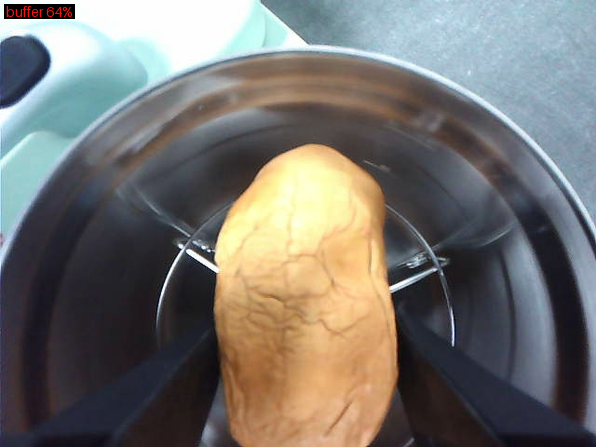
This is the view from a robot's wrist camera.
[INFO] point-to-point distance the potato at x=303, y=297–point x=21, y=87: 9.4 centimetres
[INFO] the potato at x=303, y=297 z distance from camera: 10.1 centimetres
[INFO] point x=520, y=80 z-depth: 24.8 centimetres
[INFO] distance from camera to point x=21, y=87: 11.3 centimetres
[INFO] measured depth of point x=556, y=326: 10.7 centimetres
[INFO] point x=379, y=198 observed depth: 11.4 centimetres
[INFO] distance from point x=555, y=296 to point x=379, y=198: 5.0 centimetres
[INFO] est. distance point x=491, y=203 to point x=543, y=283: 2.4 centimetres
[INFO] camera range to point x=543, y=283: 10.9 centimetres
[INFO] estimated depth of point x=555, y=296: 10.6 centimetres
